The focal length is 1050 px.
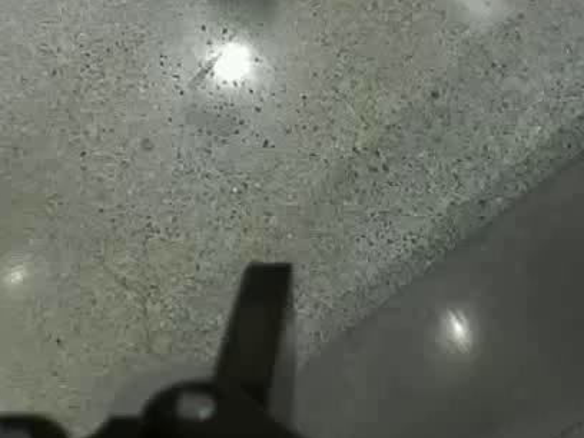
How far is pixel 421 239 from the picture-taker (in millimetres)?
1314

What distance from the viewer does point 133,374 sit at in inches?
60.54

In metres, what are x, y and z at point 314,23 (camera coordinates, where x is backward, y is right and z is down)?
(-1.265, 0.028, -0.237)

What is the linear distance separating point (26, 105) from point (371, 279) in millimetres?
518

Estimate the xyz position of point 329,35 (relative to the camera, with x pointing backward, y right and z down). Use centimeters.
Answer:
(-126.4, 4.7, -22.3)

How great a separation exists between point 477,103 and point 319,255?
29.6 centimetres

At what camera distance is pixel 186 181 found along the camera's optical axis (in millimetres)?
1399

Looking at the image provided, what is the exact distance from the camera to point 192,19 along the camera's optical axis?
131.6cm

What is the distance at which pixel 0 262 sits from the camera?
5.057 feet

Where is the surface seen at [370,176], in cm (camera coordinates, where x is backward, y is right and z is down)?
(-131.0, 9.9, -5.3)

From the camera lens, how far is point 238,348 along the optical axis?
13.2 centimetres

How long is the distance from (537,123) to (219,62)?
404mm

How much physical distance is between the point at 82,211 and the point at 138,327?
182mm

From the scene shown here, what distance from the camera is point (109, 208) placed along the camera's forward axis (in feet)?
4.767

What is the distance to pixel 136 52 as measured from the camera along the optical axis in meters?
1.357

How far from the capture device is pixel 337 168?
4.333 feet

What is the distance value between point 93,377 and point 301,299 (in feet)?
1.173

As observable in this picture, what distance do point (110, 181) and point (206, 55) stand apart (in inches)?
9.17
